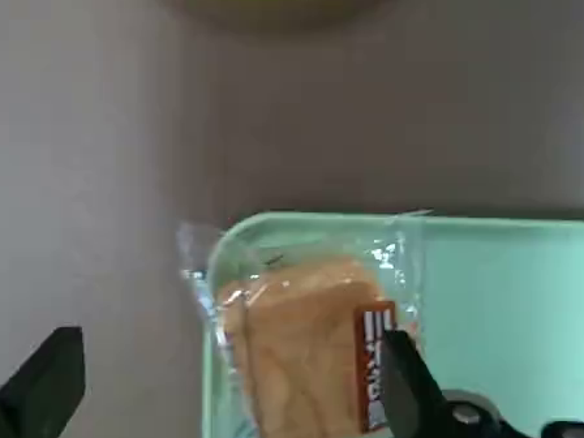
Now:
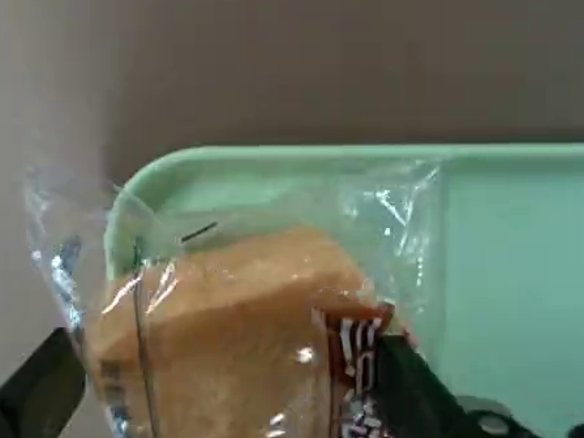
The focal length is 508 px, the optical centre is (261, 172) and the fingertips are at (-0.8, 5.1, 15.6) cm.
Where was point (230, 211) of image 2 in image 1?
[291, 248]
